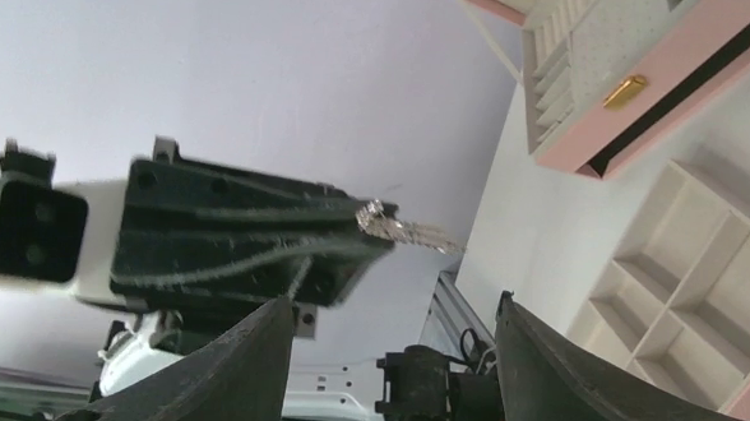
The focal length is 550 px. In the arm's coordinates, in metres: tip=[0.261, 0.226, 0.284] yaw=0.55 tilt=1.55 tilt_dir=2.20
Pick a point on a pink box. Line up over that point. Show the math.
Pink box: at (614, 31)
Going straight down, the gripper lands: right of the image
Offset right in the image ≈ -0.069 m
Offset up in the image ≈ 0.313 m
Image right, in the arm's axes = (cos(yaw), sin(yaw)) = (cos(0.55), sin(0.55)) = (0.853, 0.523)
Image up, in the arm's axes = (-sin(yaw), cos(yaw)) = (-0.523, 0.853)
Move = offset right × image right + offset up × image up = -0.069 × (0.853, 0.523) + 0.313 × (-0.523, 0.853) = (-0.223, 0.231) m
Target = tip + move = (0.261, 0.226) + (-0.223, 0.231) = (0.038, 0.457) m
Length of the move = √((-0.223)² + 0.231²) = 0.321 m
Already lined up (within 0.02 m)? 0.321 ≥ 0.02, so no
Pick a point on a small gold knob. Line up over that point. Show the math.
Small gold knob: at (629, 88)
Going straight down, the gripper lands: right of the image
Offset right in the image ≈ -0.079 m
Offset up in the image ≈ 0.260 m
Image right, in the arm's axes = (cos(yaw), sin(yaw)) = (cos(0.55), sin(0.55)) = (0.853, 0.523)
Image up, in the arm's axes = (-sin(yaw), cos(yaw)) = (-0.523, 0.853)
Move = offset right × image right + offset up × image up = -0.079 × (0.853, 0.523) + 0.260 × (-0.523, 0.853) = (-0.203, 0.180) m
Target = tip + move = (0.261, 0.226) + (-0.203, 0.180) = (0.058, 0.406) m
Length of the move = √((-0.203)² + 0.180²) = 0.271 m
Already lined up (within 0.02 m)? 0.271 ≥ 0.02, so no
